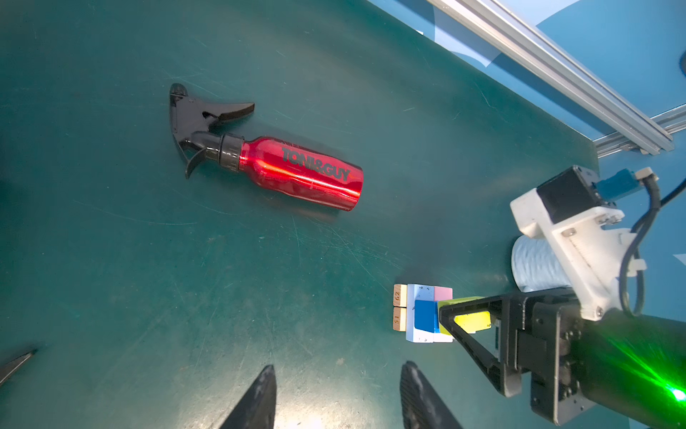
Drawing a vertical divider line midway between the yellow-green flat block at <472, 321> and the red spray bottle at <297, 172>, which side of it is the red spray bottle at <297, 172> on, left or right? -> left
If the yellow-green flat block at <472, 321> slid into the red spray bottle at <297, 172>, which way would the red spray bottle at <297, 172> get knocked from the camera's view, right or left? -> left
